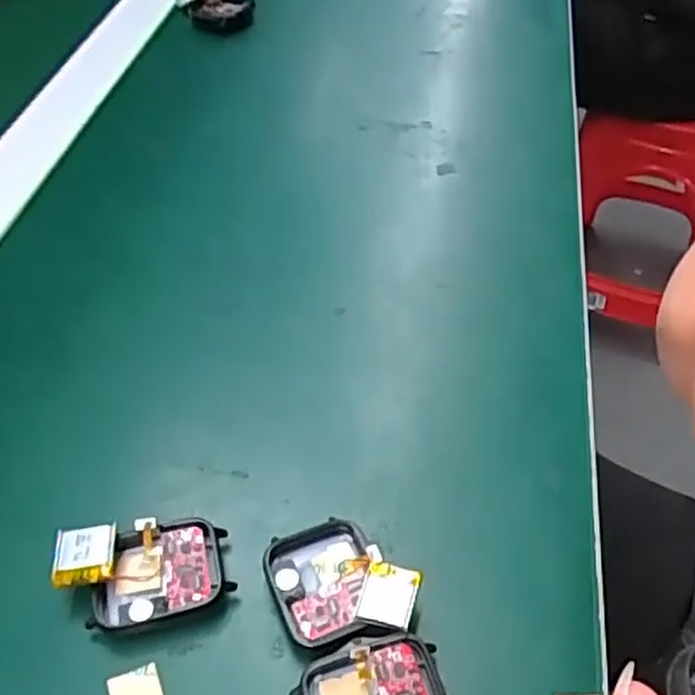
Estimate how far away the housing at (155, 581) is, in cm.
26.2
